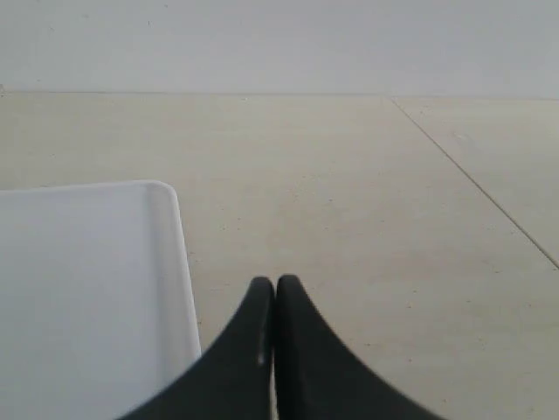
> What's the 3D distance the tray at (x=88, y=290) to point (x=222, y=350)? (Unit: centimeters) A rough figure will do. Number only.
30
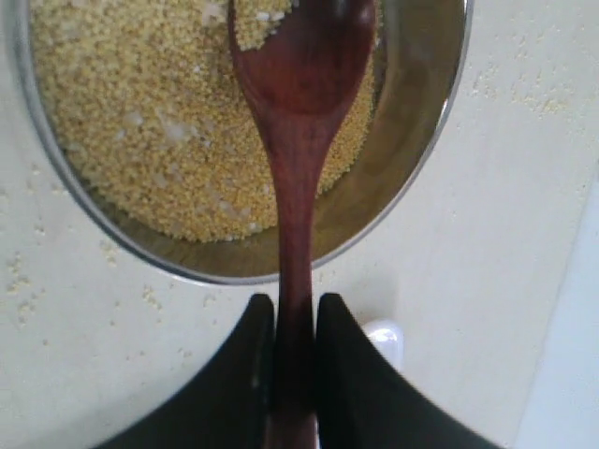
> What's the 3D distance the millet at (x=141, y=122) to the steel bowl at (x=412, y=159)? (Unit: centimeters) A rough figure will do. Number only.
10
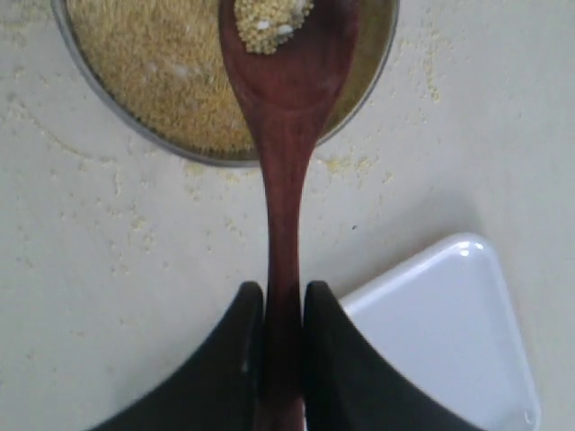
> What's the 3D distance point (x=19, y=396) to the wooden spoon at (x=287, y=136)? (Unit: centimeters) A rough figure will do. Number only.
22
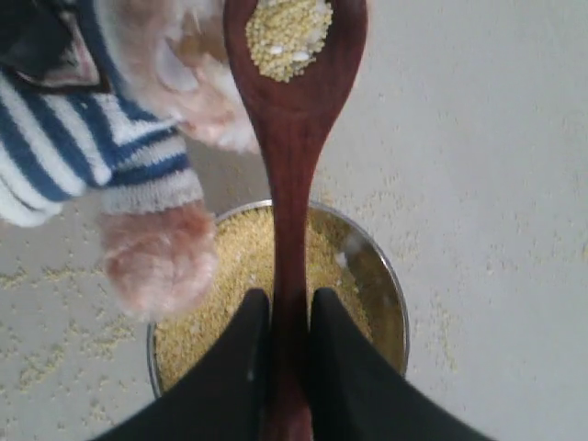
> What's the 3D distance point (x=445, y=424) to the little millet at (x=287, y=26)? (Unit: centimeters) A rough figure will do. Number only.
9
